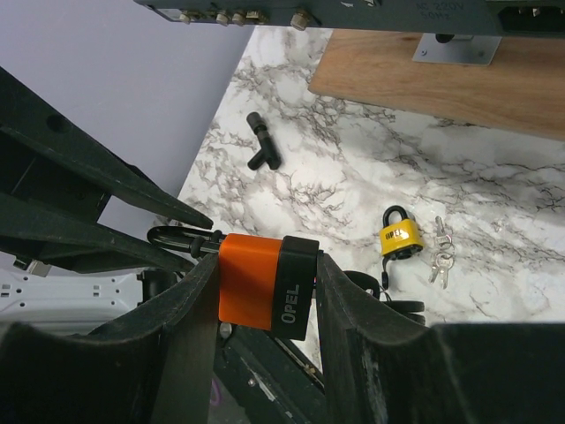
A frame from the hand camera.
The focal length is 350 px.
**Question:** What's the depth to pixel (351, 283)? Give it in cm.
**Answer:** Around 10.3 centimeters

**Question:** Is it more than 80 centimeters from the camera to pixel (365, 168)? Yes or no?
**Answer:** No

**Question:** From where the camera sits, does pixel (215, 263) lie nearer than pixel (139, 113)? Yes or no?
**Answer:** Yes

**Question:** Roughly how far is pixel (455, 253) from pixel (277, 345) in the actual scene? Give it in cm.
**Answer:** Around 29.6 centimeters

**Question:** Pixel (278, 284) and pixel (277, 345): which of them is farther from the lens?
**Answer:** Pixel (277, 345)

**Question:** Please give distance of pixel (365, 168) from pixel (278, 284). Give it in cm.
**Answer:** Around 38.4 centimeters

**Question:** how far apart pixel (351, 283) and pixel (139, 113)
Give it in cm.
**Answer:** Around 74.3 centimeters

